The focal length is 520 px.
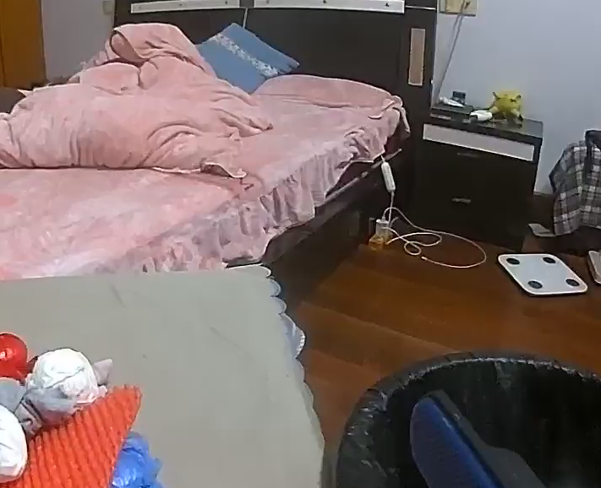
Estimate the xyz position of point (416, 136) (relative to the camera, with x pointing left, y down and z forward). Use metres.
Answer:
(-0.490, -0.441, 2.091)

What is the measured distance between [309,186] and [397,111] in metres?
0.859

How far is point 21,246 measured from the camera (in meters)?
0.804

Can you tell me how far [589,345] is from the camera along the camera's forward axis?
139.8 cm

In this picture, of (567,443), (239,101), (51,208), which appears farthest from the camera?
(239,101)

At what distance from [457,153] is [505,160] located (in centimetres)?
19.3

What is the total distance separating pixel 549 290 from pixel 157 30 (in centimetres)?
166.9

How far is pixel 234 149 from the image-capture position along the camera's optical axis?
4.248 ft

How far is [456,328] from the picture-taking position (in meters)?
1.480

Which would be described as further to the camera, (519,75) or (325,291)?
(519,75)

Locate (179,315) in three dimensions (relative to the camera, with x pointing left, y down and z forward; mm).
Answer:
(134, 80, 565)

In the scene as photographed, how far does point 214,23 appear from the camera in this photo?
2584 millimetres

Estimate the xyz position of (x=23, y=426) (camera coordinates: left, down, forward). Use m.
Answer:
(0.195, 0.134, 0.318)

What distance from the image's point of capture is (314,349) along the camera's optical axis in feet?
4.434

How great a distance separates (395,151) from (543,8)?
3.155ft

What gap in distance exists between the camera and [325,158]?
5.153 ft

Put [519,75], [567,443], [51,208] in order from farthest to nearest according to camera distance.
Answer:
[519,75], [51,208], [567,443]

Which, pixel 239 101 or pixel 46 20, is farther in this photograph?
pixel 46 20

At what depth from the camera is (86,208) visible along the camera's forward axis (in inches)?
38.34

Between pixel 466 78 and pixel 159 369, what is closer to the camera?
pixel 159 369

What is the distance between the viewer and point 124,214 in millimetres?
964

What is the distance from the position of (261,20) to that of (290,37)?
0.190 m

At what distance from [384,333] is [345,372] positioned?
21.4cm
